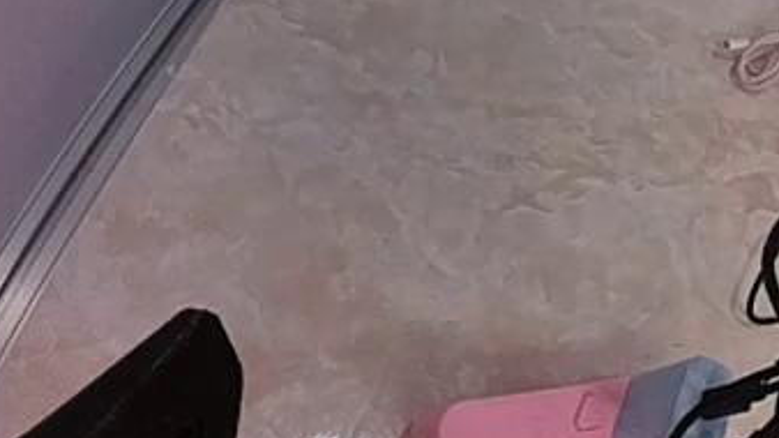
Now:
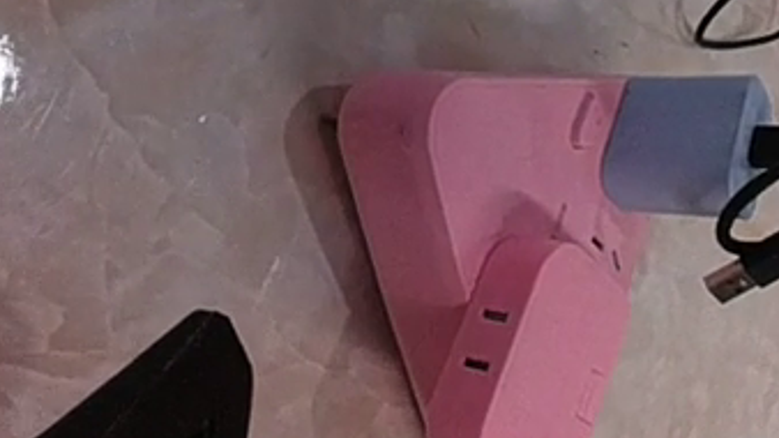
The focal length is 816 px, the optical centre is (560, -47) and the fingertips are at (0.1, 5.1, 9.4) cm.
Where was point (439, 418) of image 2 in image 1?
out of view
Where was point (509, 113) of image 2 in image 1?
[509, 417]
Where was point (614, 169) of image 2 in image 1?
out of view
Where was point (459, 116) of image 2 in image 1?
[464, 425]
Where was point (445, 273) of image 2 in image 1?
out of view
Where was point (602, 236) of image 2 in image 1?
out of view
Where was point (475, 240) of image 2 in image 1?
out of view
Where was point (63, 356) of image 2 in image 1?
out of view
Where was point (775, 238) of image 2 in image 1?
out of view
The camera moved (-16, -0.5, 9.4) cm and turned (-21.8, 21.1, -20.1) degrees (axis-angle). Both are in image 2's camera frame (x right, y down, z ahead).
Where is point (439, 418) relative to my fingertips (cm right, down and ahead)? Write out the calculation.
In image 1: out of view, so can't triangulate
Depth ≈ 16.6 cm
Right of the camera ≈ -2.8 cm
Down from the camera ≈ 10.7 cm
From the fingertips = (right, down, depth) − fingertips = (-2.8, 10.7, 16.6) − (0.1, 5.1, 9.4) = (-2.9, 5.6, 7.2) cm
Between the fingers? no
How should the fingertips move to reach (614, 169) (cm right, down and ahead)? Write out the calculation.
In image 1: out of view, so can't triangulate
Depth ≈ 23.9 cm
Right of the camera ≈ 1.6 cm
Down from the camera ≈ 6.5 cm
From the fingertips = (right, down, depth) − fingertips = (1.6, 6.5, 23.9) − (0.1, 5.1, 9.4) = (1.5, 1.4, 14.5) cm
Between the fingers? no
